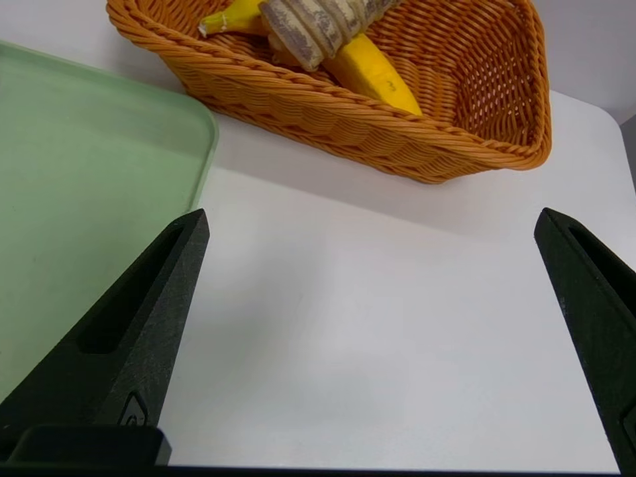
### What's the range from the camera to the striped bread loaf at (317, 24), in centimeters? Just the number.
29.7

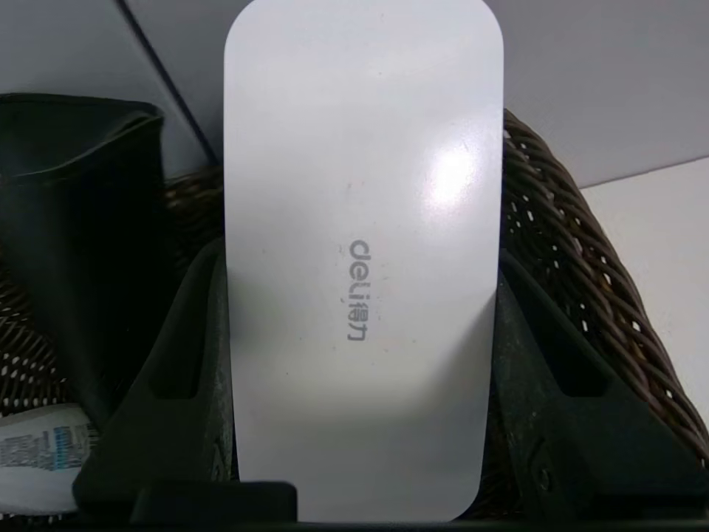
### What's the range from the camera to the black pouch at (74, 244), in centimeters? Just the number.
11.8

